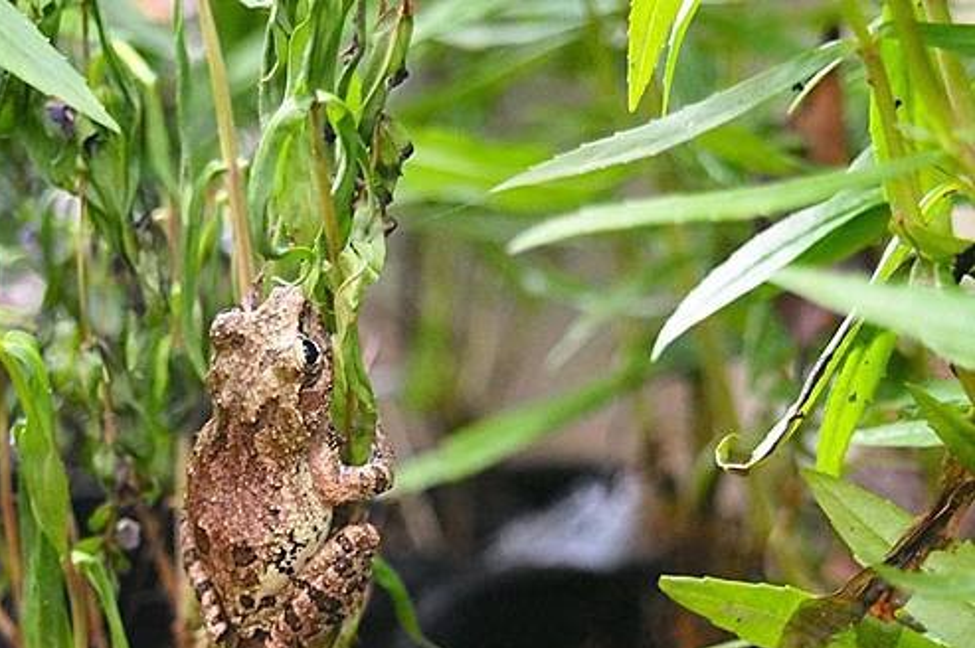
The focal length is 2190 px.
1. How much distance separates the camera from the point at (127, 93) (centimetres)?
35.8
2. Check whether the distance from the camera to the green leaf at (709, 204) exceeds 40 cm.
Nope
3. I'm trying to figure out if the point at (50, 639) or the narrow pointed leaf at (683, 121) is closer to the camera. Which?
narrow pointed leaf at (683, 121)
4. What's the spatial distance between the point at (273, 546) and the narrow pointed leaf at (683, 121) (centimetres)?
9.3
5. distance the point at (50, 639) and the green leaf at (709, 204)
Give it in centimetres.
14.8
